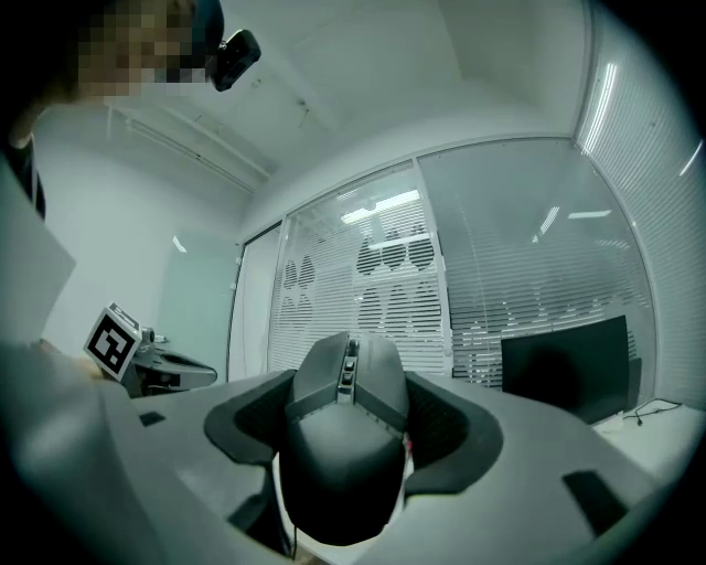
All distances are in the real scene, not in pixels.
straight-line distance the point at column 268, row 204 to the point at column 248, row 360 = 1.71m
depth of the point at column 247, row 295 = 1.62m
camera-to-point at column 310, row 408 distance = 0.07m
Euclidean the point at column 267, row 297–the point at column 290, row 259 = 0.42m
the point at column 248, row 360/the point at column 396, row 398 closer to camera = the point at column 396, row 398
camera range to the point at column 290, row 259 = 1.32m
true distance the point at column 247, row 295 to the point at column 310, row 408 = 1.91m
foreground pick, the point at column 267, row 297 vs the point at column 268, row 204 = the point at column 267, row 297
